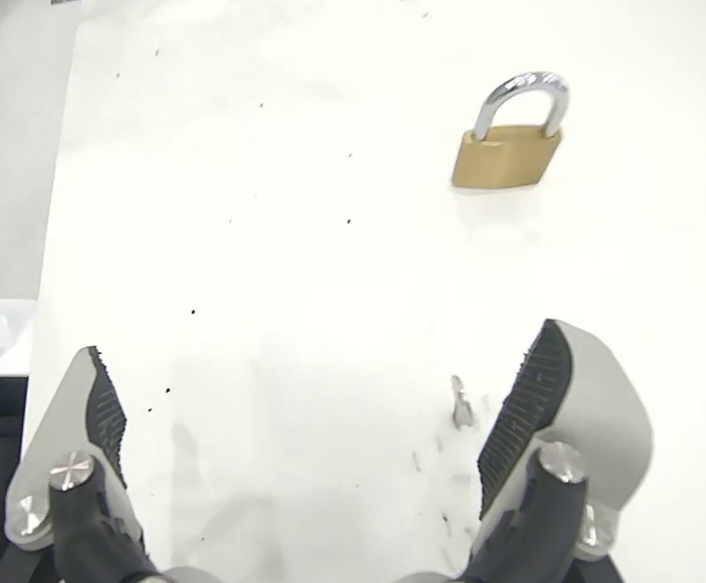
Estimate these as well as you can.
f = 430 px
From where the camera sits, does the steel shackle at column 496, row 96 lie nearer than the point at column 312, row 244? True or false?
True
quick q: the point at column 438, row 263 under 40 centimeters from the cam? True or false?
True
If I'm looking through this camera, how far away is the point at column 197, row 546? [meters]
0.163 meters
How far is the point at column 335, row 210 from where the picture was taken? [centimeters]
23.5 centimeters
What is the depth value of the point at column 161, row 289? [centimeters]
22.0 centimeters
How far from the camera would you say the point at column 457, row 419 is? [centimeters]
18.2 centimeters
